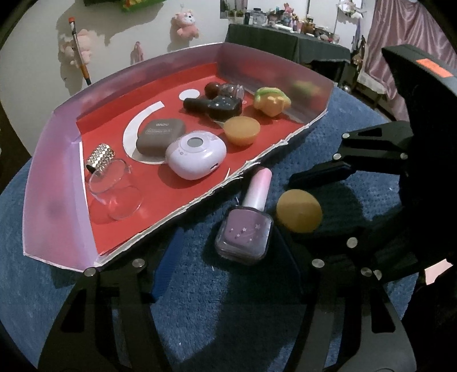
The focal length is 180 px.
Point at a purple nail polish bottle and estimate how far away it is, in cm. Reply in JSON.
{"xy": [243, 235], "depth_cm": 11.0}
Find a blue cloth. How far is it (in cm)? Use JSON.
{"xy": [222, 315], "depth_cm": 9.4}
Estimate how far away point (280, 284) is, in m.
0.107
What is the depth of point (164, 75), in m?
0.233
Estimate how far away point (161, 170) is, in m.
0.162
